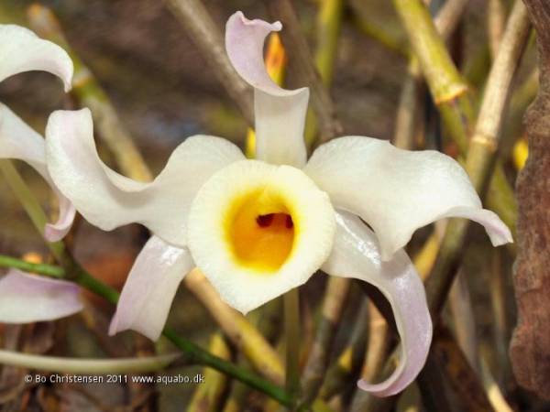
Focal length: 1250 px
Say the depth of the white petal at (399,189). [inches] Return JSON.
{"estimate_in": 7.8}
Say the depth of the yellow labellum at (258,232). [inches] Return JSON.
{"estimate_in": 8.5}
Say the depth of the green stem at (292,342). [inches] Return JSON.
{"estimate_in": 8.9}
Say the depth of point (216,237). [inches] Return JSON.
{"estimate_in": 8.0}
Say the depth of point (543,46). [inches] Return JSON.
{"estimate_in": 7.9}
